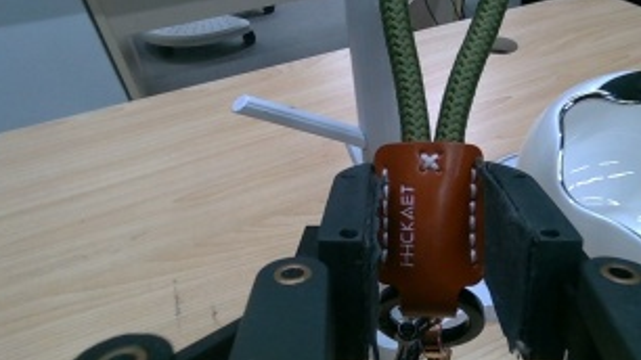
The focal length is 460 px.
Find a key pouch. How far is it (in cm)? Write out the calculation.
Pixel: (430, 235)
Edge pixels: (427, 142), (434, 315)
Size in the image = √((434 − 427)² + (315 − 142)²) = 173 px
Physical size ≈ 3.6 cm
Distance from the camera = focal length × physical size ÷ size in the image = 460 × 3.6 ÷ 173 = 9.6 cm
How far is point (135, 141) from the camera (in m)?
0.425
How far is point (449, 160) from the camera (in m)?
0.096
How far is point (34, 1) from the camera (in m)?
1.106
